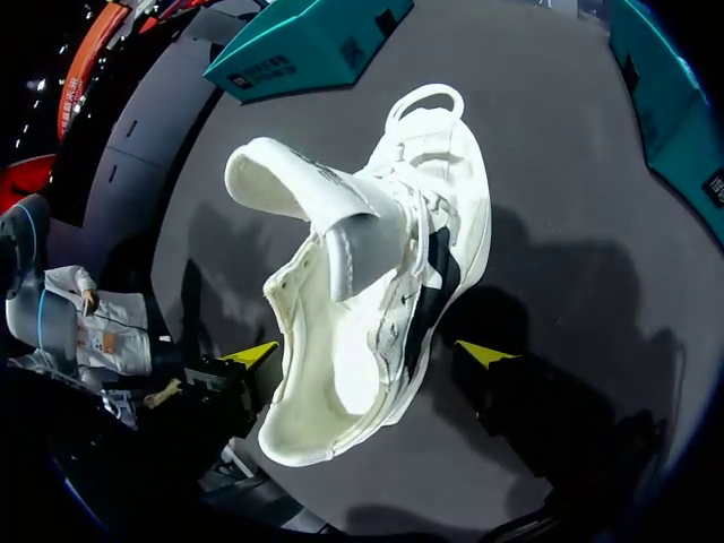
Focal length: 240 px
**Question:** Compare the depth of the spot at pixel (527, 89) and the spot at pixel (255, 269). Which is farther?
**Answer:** spot at pixel (255, 269)

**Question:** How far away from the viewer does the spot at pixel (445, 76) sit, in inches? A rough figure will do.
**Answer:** 9

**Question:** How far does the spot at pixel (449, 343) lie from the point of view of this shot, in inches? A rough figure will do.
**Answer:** 7

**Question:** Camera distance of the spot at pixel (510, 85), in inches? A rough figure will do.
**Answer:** 7

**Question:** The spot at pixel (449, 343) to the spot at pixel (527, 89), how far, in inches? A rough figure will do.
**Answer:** 11

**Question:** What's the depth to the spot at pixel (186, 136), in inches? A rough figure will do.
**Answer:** 62

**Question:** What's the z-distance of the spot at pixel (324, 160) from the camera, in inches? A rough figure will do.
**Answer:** 11

